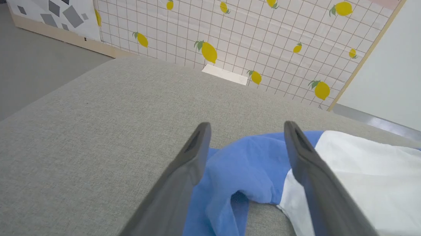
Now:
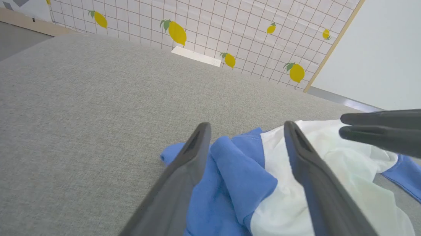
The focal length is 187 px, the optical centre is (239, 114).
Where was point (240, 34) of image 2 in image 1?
[267, 54]
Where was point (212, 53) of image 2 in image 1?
[239, 71]
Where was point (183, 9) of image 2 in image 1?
[216, 31]
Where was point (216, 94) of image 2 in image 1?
[249, 113]
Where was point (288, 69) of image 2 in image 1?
[313, 86]
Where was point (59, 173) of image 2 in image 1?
[130, 177]
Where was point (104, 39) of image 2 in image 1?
[154, 62]
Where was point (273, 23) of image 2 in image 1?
[299, 43]
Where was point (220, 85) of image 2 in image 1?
[253, 105]
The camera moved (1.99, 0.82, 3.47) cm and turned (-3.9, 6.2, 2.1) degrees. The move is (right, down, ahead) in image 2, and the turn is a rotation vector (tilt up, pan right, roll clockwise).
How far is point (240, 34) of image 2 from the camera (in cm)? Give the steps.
In image 1: (267, 54)
Lens distortion: small
With the camera's turn undone = (267, 54) rotated by (3.9, -6.2, -2.1) degrees = (245, 40)
Shift in y = 40 - 34 = 6 px, too small to triangulate
Depth by eye ~ 80.5 cm
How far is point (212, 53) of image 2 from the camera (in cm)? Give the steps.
In image 1: (239, 71)
Lens distortion: small
With the camera's turn undone = (239, 71) rotated by (3.9, -6.2, -2.1) degrees = (217, 57)
Shift in x = 217 - 212 = 5 px, too small to triangulate
Depth by eye ~ 87.0 cm
